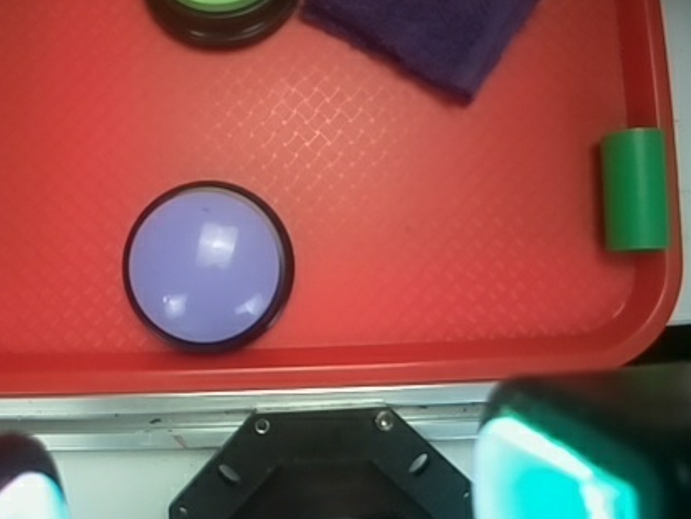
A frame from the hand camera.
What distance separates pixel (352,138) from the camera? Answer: approximately 29.7cm
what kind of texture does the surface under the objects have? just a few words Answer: raised basket-weave pattern
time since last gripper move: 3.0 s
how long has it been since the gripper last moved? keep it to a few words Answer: 3.0 seconds
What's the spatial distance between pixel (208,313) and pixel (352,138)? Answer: approximately 12.1cm
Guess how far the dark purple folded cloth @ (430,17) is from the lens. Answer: approximately 29.0cm
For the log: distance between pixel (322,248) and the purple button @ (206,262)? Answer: approximately 6.7cm
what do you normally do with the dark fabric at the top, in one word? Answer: wiping
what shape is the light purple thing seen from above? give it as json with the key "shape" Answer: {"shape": "circle"}
